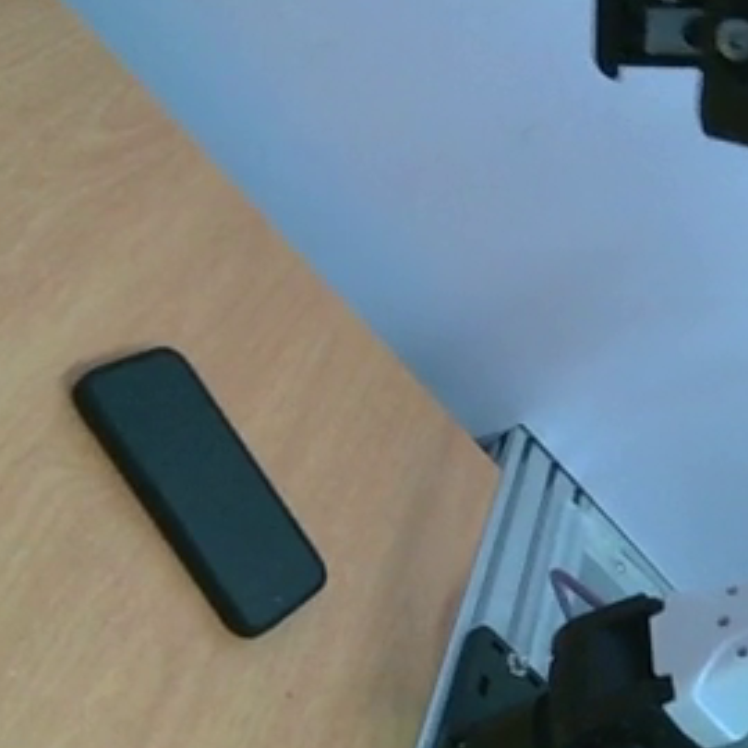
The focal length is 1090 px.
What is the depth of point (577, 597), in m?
0.782
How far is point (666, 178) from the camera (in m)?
0.698
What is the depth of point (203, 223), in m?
0.648
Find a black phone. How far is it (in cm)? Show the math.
Position in the image: (167, 436)
Endpoints: (116, 361), (288, 613)
Apparent size = sqrt((288 - 116)^2 + (613 - 361)^2) = 305 px
Actual size: about 14.9 cm
Depth = focal length * actual size / apparent size = 1090 * 14.9 / 305 = 53.2 cm
